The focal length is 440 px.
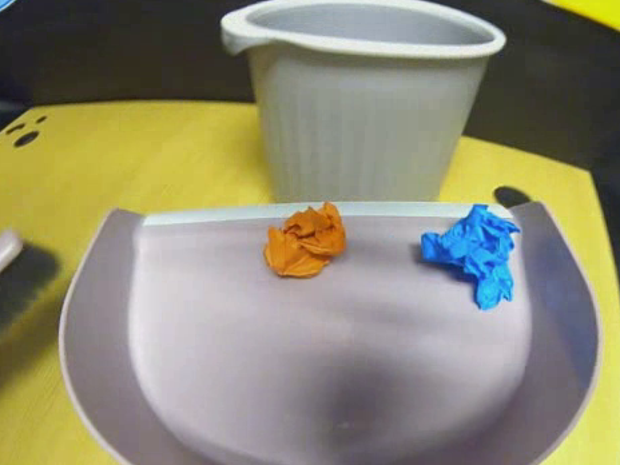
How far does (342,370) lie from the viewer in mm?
158

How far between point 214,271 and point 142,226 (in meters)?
0.048

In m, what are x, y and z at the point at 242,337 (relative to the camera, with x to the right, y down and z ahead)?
(-0.028, 0.048, 0.170)

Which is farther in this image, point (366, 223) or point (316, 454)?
point (366, 223)

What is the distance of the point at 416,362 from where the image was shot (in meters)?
0.157

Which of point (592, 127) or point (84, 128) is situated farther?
point (84, 128)

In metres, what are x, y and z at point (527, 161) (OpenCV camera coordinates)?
(0.302, -0.130, 0.550)

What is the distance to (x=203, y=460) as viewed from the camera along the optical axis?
129 mm

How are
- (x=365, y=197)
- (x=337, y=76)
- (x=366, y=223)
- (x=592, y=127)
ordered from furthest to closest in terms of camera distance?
1. (x=592, y=127)
2. (x=365, y=197)
3. (x=337, y=76)
4. (x=366, y=223)

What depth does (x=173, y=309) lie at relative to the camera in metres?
0.179

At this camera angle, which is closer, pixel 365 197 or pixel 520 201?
pixel 365 197

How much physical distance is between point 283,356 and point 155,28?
61.1 centimetres

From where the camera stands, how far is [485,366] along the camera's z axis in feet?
0.493

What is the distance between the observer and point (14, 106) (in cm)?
80.4

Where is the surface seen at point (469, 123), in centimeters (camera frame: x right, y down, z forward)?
(21.3, -18.0, 54.7)

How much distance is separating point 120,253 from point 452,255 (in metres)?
0.146

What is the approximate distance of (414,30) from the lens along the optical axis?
1.341 ft

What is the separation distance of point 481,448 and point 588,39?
47.2 cm

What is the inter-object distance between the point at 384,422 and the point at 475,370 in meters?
0.043

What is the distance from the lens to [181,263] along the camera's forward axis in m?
0.191

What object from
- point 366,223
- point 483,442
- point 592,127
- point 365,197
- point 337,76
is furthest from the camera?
point 592,127

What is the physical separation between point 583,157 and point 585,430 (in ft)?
1.366

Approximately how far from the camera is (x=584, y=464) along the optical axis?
247mm
